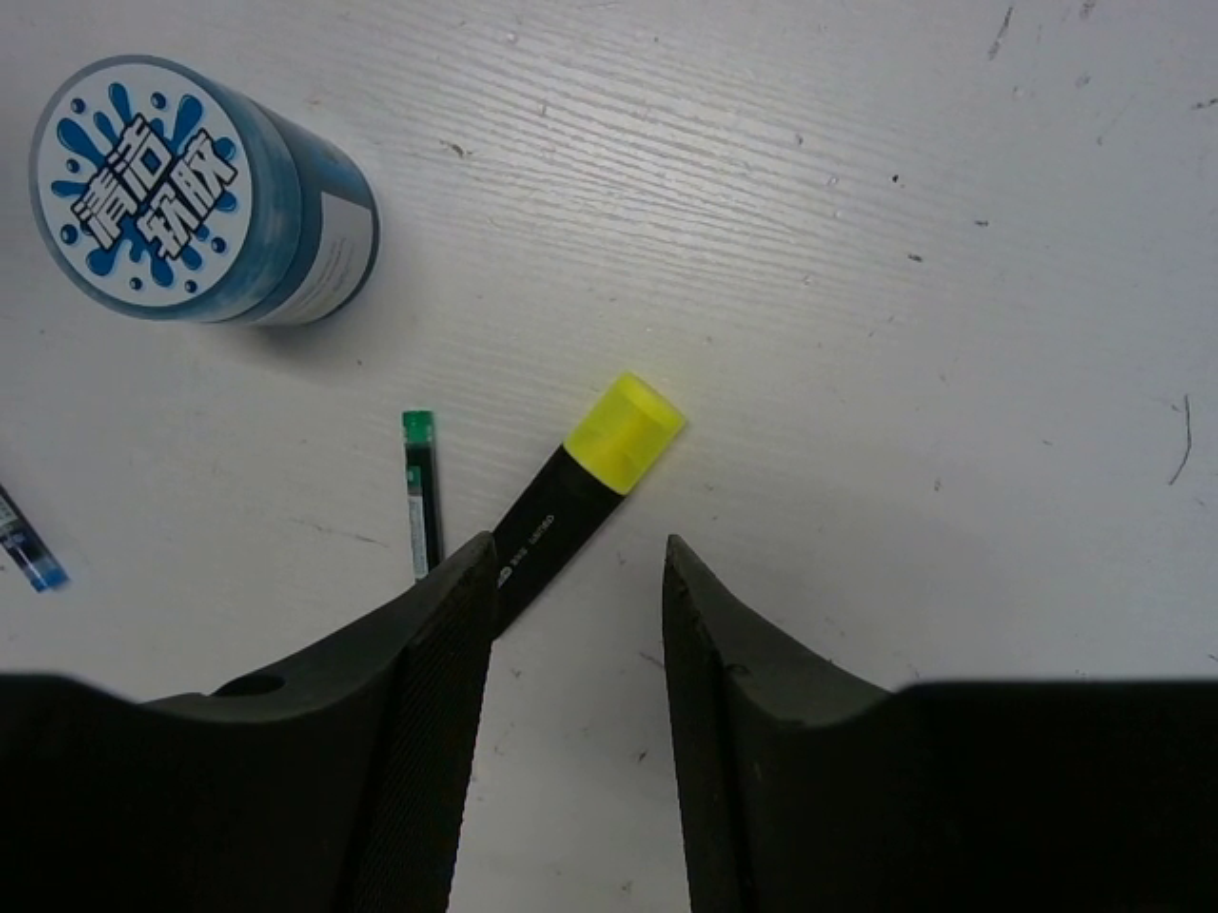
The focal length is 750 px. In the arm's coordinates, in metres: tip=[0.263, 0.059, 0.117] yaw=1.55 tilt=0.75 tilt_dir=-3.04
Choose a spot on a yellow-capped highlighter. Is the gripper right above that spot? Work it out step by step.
Yellow-capped highlighter: at (632, 427)
Going straight down, the gripper lands at: (621, 478)
Error right in the image ≈ 0.003 m
Error up in the image ≈ 0.017 m
Image right, in the arm's axes = (cos(yaw), sin(yaw)) = (cos(1.55), sin(1.55)) = (0.021, 1.000)
Image up, in the arm's axes = (-sin(yaw), cos(yaw)) = (-1.000, 0.021)
Move = error right · image right + error up · image up = 0.003 · (0.021, 1.000) + 0.017 · (-1.000, 0.021) = (-0.017, 0.003) m
New position = tip + move = (0.263, 0.059) + (-0.017, 0.003) = (0.246, 0.062) m
Distance to move = √((-0.017)² + 0.003²) = 0.017 m
Lined up (within 0.02 m)? 0.017 < 0.02, so yes
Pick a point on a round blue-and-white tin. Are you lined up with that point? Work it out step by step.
Round blue-and-white tin: at (187, 204)
Going straight down, the gripper lands at: (621, 478)
Error right in the image ≈ -0.105 m
Error up in the image ≈ 0.075 m
Image right, in the arm's axes = (cos(yaw), sin(yaw)) = (cos(1.55), sin(1.55)) = (0.021, 1.000)
Image up, in the arm's axes = (-sin(yaw), cos(yaw)) = (-1.000, 0.021)
Move = error right · image right + error up · image up = -0.105 · (0.021, 1.000) + 0.075 · (-1.000, 0.021) = (-0.077, -0.103) m
New position = tip + move = (0.263, 0.059) + (-0.077, -0.103) = (0.186, -0.044) m
Distance to move = √((-0.077)² + (-0.103)²) = 0.129 m
Lined up (within 0.02 m)? 0.129 ≥ 0.02, so no
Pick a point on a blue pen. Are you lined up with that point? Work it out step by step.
Blue pen: at (27, 550)
Going straight down, the gripper lands at: (621, 478)
Error right in the image ≈ -0.225 m
Error up in the image ≈ -0.036 m
Image right, in the arm's axes = (cos(yaw), sin(yaw)) = (cos(1.55), sin(1.55)) = (0.021, 1.000)
Image up, in the arm's axes = (-sin(yaw), cos(yaw)) = (-1.000, 0.021)
Move = error right · image right + error up · image up = -0.225 · (0.021, 1.000) + (-0.036) · (-1.000, 0.021) = (0.031, -0.226) m
New position = tip + move = (0.263, 0.059) + (0.031, -0.226) = (0.294, -0.167) m
Distance to move = √(0.031² + (-0.226)²) = 0.228 m
Lined up (within 0.02 m)? 0.228 ≥ 0.02, so no
